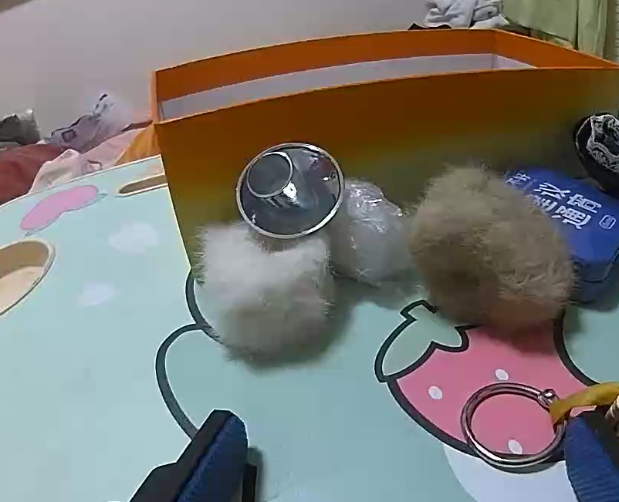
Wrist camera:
**Could you estimate how far the point at column 267, row 429 is from the camera?
(1) 13 centimeters (2) 6 centimeters**
1

**Which one's further back, the point at column 377, row 175 or the point at column 385, row 456?
(1) the point at column 385, row 456 (2) the point at column 377, row 175**
2

**The point at column 355, row 314 vs the point at column 319, row 466: how much deeper into the scene is the first?
(1) 9 centimeters (2) 17 centimeters (3) 5 centimeters**
3

**what is distance of the point at column 413, row 180 to the camera
(1) 19 centimeters (2) 29 centimeters**
1

**Is the point at column 373, row 312 less than 30 centimeters from the camera?
(1) Yes (2) No**
1

